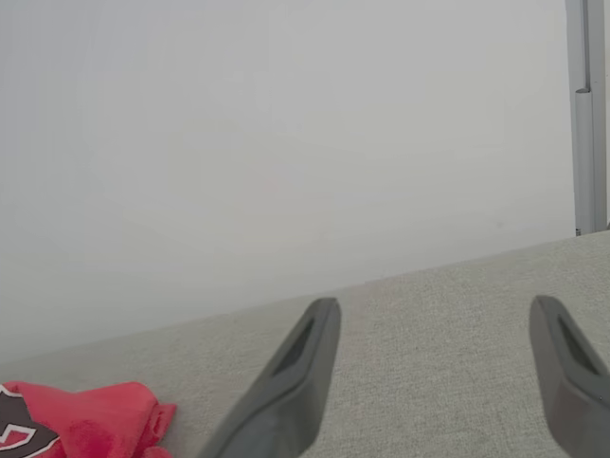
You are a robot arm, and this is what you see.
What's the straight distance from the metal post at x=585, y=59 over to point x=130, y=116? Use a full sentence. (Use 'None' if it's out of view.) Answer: The distance separating the metal post at x=585, y=59 and point x=130, y=116 is roughly 54.4 cm.
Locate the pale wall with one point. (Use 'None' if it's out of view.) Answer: x=198, y=79
